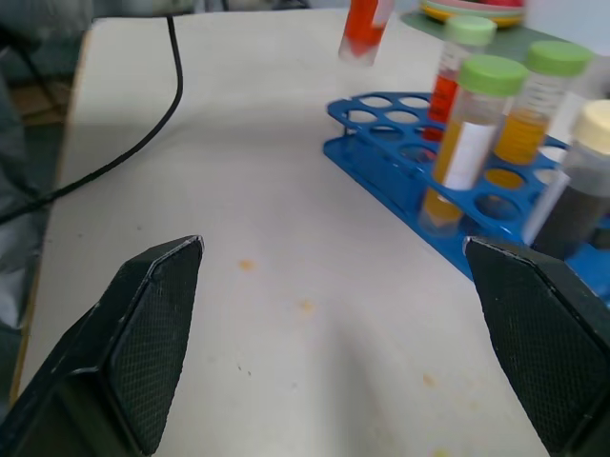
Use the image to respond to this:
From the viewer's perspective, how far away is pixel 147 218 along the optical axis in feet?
0.882

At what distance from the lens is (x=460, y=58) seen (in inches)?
10.64

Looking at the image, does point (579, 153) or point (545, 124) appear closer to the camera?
point (579, 153)

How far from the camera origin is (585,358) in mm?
60

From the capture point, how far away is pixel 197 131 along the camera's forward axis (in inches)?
14.13

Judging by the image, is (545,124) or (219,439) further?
(545,124)

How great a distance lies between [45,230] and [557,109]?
1.145 feet

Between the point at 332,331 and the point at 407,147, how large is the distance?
14.9 cm

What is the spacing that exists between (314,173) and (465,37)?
0.148m

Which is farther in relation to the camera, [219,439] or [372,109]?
[372,109]

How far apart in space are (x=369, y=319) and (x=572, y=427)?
151mm

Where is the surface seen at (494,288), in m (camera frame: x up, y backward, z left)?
(-0.014, -0.086, -0.044)

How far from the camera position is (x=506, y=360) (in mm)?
81

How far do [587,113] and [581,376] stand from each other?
14.2cm

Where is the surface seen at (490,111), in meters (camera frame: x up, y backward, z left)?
(0.062, -0.199, -0.101)

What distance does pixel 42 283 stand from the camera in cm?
22.7

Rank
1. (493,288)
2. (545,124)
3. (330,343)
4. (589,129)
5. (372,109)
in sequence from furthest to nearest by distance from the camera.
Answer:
(372,109)
(545,124)
(330,343)
(589,129)
(493,288)

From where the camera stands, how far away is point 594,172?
0.160 metres

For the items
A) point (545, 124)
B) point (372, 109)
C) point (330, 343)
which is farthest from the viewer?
point (372, 109)

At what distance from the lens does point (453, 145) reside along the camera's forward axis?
22.1cm

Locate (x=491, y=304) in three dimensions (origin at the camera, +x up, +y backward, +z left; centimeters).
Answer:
(-1.8, -8.7, -4.5)

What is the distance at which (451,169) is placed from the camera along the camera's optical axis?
0.747ft

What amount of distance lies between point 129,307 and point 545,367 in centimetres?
7.5
